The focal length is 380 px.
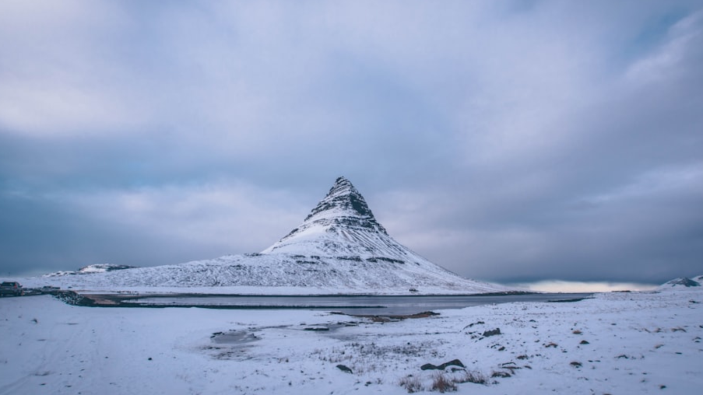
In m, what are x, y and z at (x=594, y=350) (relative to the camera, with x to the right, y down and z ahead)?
(10.73, 6.83, 17.04)

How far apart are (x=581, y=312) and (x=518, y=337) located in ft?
57.4

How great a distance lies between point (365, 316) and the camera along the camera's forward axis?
49913 millimetres

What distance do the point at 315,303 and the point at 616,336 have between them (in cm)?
5979

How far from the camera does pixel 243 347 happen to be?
25019 mm

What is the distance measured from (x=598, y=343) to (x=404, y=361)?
917 cm

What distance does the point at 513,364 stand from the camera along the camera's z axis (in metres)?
16.4

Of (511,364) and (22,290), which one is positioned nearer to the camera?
(511,364)

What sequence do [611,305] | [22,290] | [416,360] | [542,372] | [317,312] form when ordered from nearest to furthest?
[542,372] < [416,360] < [611,305] < [317,312] < [22,290]

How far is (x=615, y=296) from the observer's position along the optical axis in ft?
251

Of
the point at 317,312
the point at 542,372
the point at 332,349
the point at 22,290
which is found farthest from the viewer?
the point at 22,290

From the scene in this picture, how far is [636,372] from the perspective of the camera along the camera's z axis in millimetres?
13383

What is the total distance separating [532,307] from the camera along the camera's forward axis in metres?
50.4

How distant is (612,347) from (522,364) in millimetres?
4435

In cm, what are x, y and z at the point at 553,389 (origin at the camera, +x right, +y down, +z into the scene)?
(673, 644, 1282)

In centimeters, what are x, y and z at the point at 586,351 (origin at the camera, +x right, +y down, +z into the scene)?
(1033, 686, 1694)

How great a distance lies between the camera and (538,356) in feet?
56.4

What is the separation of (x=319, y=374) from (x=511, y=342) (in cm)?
1123

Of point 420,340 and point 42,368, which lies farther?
point 420,340

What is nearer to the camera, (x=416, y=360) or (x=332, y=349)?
(x=416, y=360)

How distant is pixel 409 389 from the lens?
1370 cm

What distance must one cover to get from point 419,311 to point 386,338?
31056mm

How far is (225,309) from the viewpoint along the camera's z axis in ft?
180
